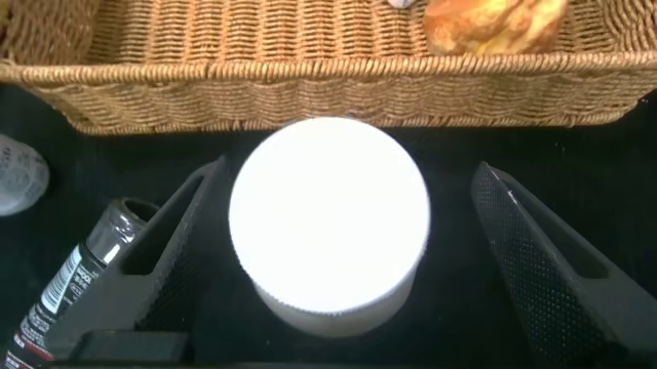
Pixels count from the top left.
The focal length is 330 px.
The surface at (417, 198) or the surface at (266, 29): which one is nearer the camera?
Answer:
surface at (417, 198)
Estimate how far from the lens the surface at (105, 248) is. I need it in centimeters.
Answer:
16.2
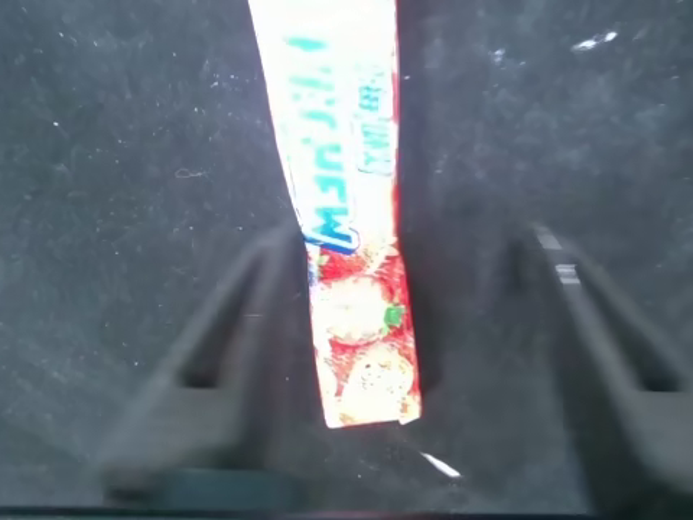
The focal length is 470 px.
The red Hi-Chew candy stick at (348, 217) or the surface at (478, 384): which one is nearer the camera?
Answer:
red Hi-Chew candy stick at (348, 217)
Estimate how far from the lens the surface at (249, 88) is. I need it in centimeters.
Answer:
11.5
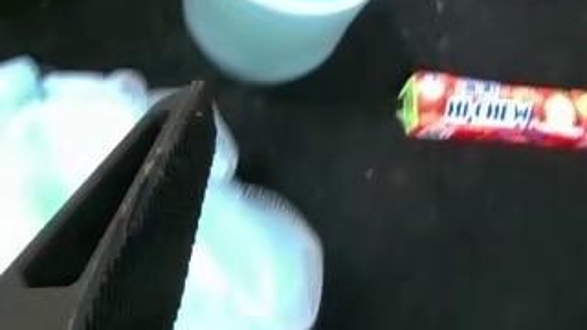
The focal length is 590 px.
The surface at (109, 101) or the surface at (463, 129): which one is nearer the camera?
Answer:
surface at (109, 101)
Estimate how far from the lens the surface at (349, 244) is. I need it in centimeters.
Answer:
28.0
